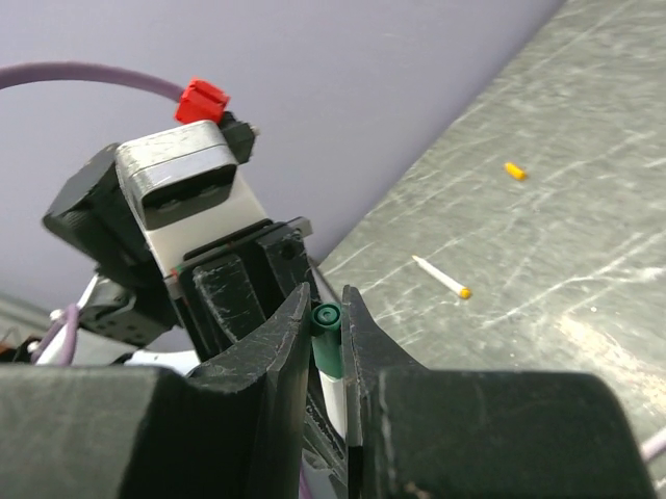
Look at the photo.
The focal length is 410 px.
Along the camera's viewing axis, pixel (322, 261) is 0.743 meters out.
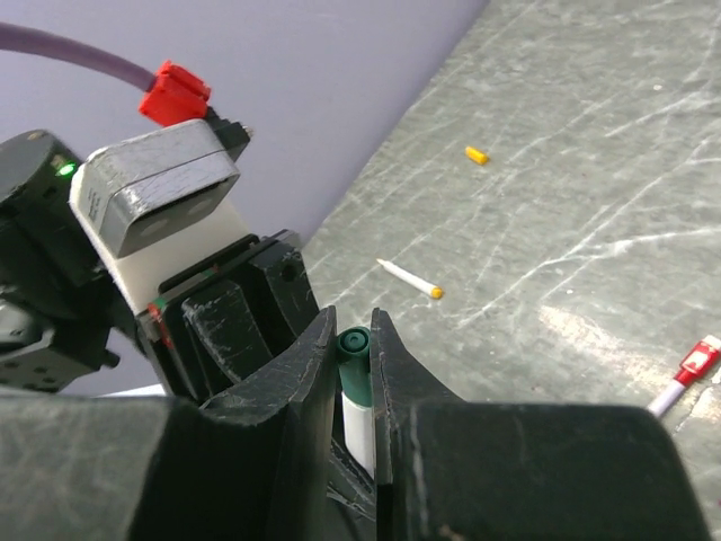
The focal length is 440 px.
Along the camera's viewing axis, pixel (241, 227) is 0.196 meters out.
